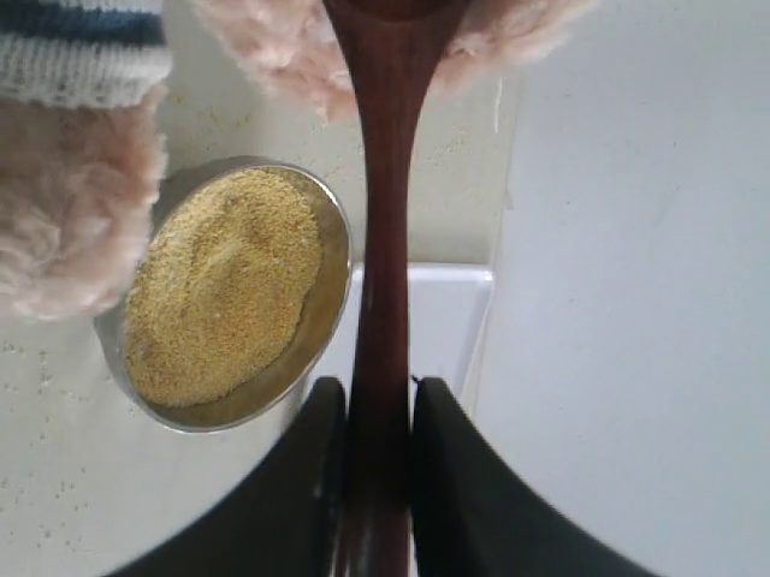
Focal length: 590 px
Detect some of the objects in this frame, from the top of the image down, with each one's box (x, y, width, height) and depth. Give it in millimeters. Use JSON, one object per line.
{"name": "metal bowl", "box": [95, 157, 256, 276], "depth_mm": 343}
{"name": "yellow grain", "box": [125, 168, 197, 238], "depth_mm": 315}

